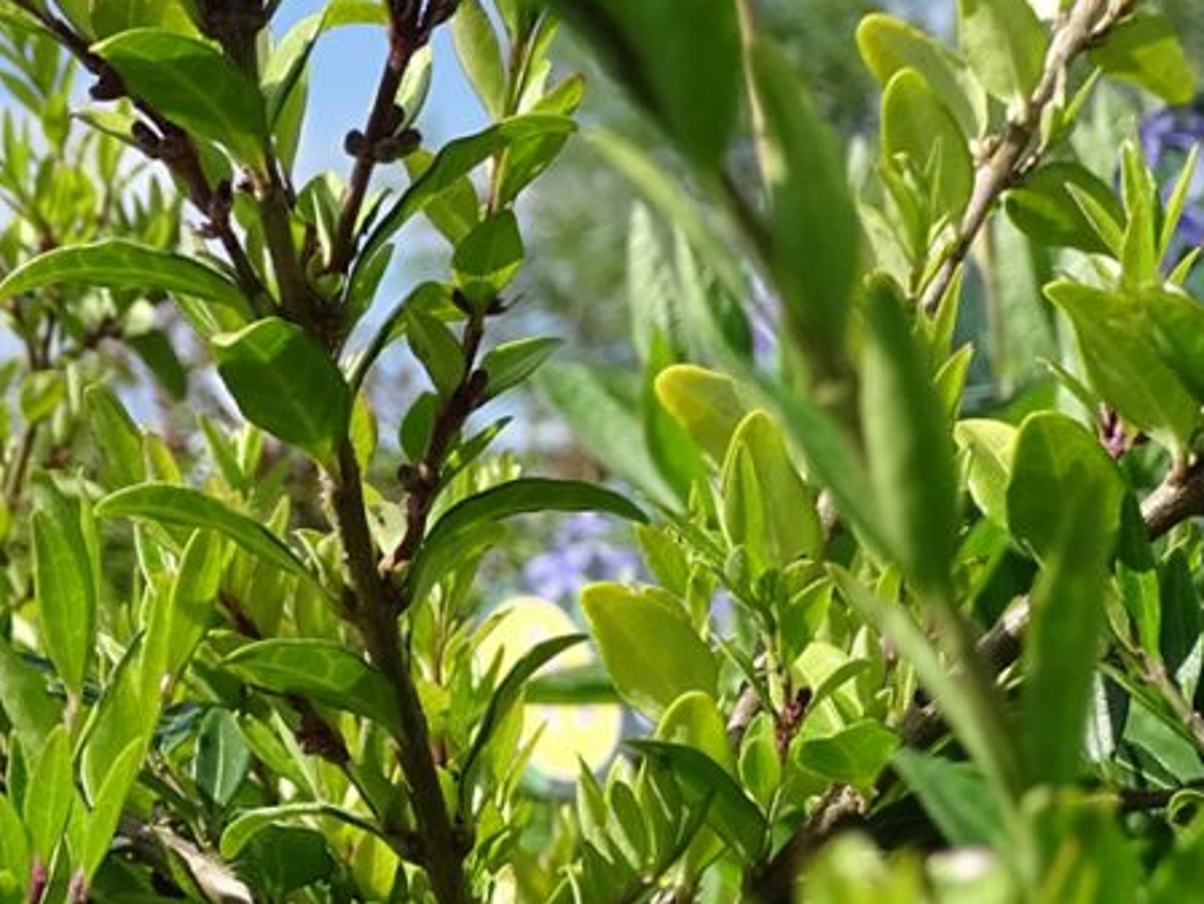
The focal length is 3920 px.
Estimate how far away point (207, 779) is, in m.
0.534
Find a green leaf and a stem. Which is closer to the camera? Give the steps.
Green leaf: at (1065, 578), depth ~ 31.3 cm
Stem: at (419, 773), depth ~ 45.2 cm
Comparison: 31.3 < 45.2
Answer: green leaf
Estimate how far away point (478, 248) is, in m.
0.478
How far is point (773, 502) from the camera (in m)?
0.517
